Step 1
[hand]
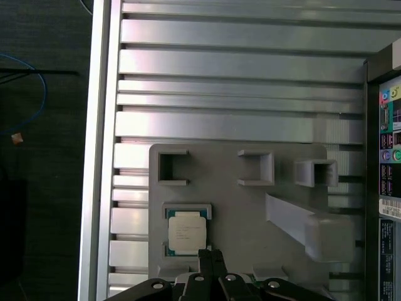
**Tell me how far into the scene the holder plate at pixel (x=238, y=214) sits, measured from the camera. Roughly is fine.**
0.30 m

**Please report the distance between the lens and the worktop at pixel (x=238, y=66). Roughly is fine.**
0.31 m

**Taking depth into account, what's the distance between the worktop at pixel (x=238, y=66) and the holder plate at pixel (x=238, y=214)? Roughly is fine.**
0.18 m

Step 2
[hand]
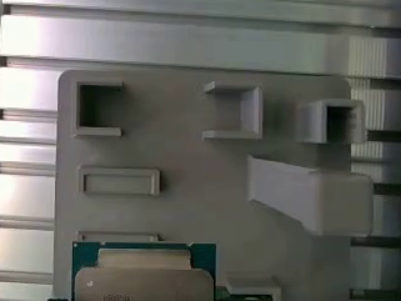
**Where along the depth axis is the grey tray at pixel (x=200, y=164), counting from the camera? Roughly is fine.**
0.37 m

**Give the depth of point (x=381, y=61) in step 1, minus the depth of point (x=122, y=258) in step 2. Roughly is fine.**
0.12 m

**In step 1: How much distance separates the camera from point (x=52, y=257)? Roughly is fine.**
1.13 m

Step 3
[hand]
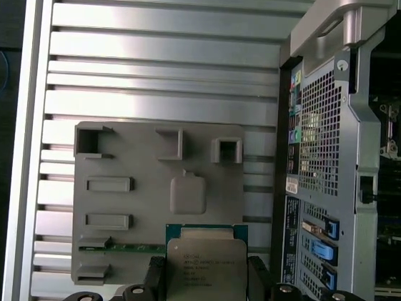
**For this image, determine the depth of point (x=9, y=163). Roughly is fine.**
1.18 m

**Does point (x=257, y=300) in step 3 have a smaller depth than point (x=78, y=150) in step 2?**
Yes

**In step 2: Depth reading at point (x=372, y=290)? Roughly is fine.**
0.40 m

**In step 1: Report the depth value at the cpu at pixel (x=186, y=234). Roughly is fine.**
0.28 m

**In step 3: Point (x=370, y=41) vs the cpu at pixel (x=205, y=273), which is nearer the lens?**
The cpu at pixel (x=205, y=273)

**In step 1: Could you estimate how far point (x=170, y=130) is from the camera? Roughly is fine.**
0.31 m

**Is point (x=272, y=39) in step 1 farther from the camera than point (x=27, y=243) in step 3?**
No

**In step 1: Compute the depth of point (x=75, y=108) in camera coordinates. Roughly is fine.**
1.17 m

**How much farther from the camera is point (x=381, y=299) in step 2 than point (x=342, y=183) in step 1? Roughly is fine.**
0.09 m

